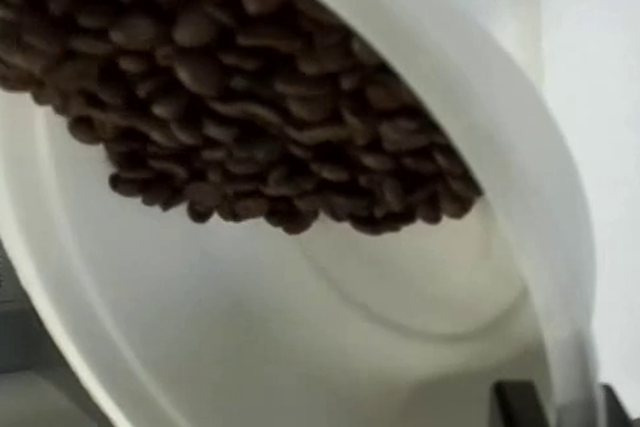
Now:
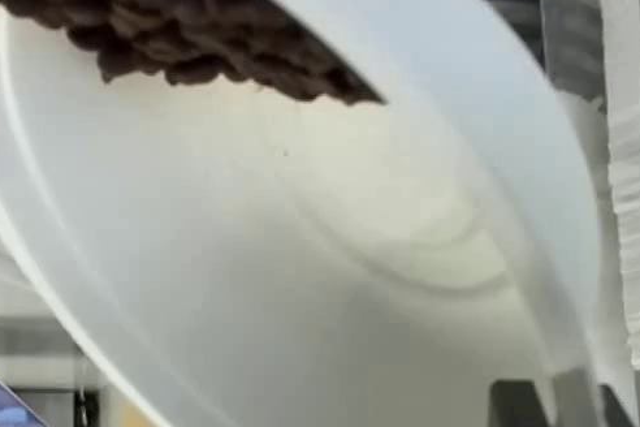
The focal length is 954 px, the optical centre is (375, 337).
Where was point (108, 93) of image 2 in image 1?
out of view
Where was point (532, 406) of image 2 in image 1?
on the gripper
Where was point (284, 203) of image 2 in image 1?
out of view
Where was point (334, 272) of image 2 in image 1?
out of view
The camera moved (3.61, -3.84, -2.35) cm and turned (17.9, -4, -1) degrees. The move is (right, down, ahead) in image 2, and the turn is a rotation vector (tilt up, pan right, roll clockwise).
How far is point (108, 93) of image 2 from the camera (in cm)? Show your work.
Match in image 1: out of view, so can't triangulate
Depth by eye ≈ 20.8 cm
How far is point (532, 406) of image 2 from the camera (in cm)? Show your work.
Match in image 1: it moves with the camera, so can't triangulate
Depth by eye ≈ 15.5 cm
